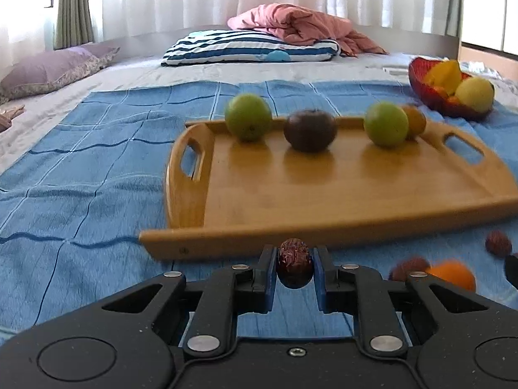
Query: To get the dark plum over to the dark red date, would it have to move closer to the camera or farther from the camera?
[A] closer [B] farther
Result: [A] closer
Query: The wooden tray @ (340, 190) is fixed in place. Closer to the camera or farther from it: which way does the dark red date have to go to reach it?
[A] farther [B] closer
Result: [A] farther
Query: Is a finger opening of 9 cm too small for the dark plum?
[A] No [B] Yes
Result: [A] No
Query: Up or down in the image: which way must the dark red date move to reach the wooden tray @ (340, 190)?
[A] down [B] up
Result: [B] up
